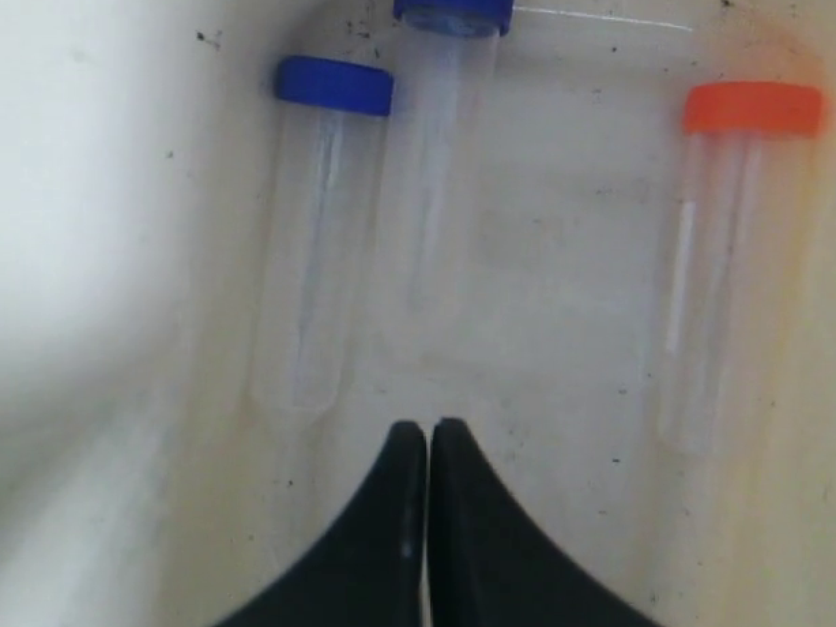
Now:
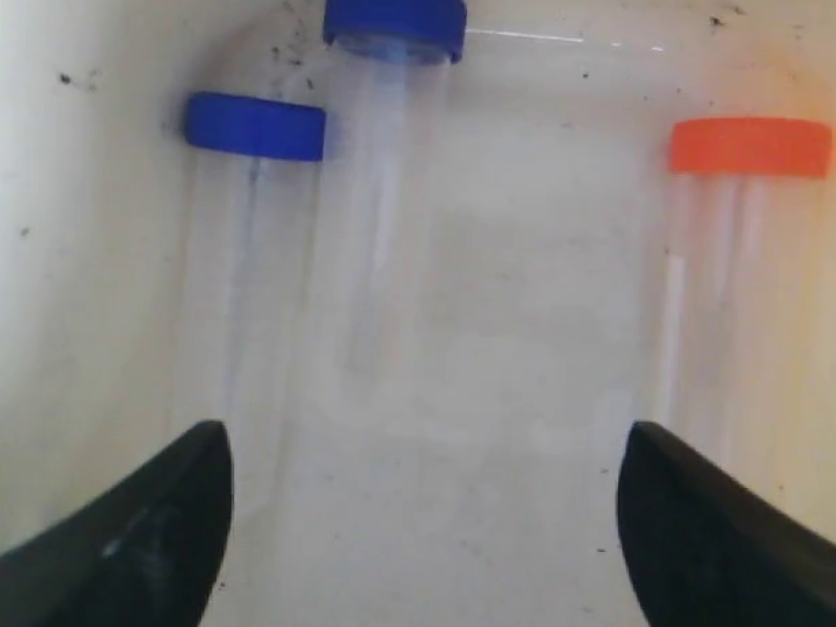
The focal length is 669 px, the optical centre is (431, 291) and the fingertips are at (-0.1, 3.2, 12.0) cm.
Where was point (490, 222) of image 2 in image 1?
[530, 174]
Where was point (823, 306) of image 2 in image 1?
[811, 249]
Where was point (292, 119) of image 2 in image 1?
[365, 80]
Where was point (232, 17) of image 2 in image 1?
out of view
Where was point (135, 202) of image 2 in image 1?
[239, 144]
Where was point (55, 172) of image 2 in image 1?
[190, 112]
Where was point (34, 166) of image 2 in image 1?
[177, 105]
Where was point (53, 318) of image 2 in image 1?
[183, 232]
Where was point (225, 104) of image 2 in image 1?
[311, 66]
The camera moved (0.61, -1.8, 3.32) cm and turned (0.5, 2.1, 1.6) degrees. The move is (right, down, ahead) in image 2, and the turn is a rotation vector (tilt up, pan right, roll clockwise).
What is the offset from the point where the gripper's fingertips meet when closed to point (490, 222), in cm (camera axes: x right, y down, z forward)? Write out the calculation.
In image 1: (530, 174)
Lens distortion: small
With the camera's turn undone = (530, 174) rotated by (-0.5, -2.1, -1.6) degrees = (502, 178)
Disparity in y = 178 - 222 = -44 px
Pixels from centre = 178 - 291 = -113 px
Depth = (focal length * move down - pixels from centre * move ahead) / disparity = (669 * (-1.8) - (-113) * 3.32) / (-44) = (-1204.2 - (-375.16)) / (-44) = -829.04 / (-44) = 18.8 cm
Right of the camera = (x - centre x) * depth / focal length = (490 - 431) * 18.8 / 669 = 1.7 cm
Down from the camera = (y - centre y) * depth / focal length = (222 - 291) * 18.8 / 669 = -1.9 cm
From the fingertips = (right, down, depth) - fingertips = (1.7, -1.9, 18.8) - (-0.1, 3.2, 12.0) = (1.8, -5.1, 6.8) cm
If I closed now, would that point be between the fingertips? no
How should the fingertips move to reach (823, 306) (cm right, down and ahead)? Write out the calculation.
In image 1: (811, 249)
Lens distortion: small
With the camera's turn undone = (811, 249) rotated by (-0.5, -2.1, -1.6) degrees = (778, 246)
Disparity in y = 246 - 306 = -60 px
Pixels from centre = 246 - 291 = -45 px
Depth = (focal length * move down - pixels from centre * move ahead) / disparity = (669 * (-1.8) - (-45) * 3.32) / (-60) = (-1204.2 - (-149.4)) / (-60) = -1054.8 / (-60) = 17.6 cm
Right of the camera ~ 10.2 cm
Down from the camera ~ 0.4 cm
From the fingertips = (right, down, depth) - fingertips = (10.2, 0.4, 17.6) - (-0.1, 3.2, 12.0) = (10.3, -2.8, 5.6) cm
If I closed now, would that point be between the fingertips? no
